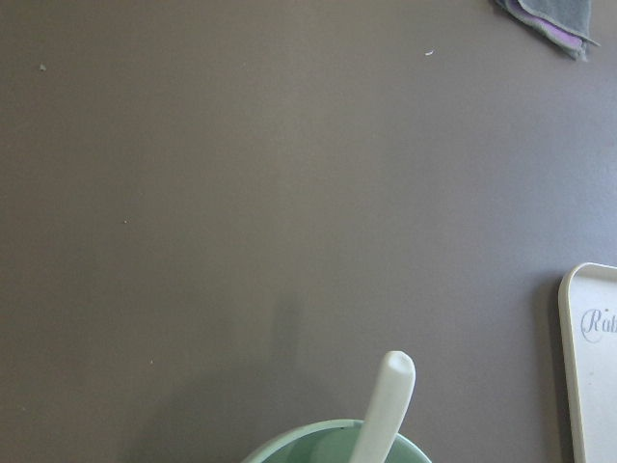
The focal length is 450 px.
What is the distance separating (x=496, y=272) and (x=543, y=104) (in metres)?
0.182

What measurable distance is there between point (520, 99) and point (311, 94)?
20.9cm

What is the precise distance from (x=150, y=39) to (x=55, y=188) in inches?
4.31

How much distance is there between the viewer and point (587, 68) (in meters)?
0.458

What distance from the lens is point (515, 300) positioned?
34.1 cm

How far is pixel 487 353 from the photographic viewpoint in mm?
318

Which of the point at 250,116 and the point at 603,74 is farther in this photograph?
the point at 603,74

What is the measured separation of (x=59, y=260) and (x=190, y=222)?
0.068 meters

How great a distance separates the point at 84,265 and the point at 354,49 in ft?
0.787

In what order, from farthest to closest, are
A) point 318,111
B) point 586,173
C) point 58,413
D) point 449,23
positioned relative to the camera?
point 586,173 > point 449,23 > point 318,111 > point 58,413

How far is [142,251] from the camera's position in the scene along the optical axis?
0.793 ft

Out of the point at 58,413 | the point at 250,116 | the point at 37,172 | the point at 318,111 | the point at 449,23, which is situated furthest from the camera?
the point at 449,23

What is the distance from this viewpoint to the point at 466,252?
33.3 centimetres

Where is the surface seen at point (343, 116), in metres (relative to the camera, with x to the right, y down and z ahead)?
(0.025, -0.084, 0.318)

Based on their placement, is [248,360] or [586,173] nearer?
[248,360]

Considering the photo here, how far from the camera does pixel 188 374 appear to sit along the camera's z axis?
236 millimetres

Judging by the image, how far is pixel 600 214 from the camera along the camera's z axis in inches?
16.07

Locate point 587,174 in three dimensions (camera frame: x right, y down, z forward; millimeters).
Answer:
(259, -56, 415)

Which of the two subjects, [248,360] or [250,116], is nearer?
[248,360]

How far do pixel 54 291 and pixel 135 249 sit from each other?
43mm

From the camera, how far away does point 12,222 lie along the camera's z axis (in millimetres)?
220

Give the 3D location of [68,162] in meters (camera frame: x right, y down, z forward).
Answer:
(-0.127, -0.038, 0.237)

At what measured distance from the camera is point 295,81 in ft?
1.011
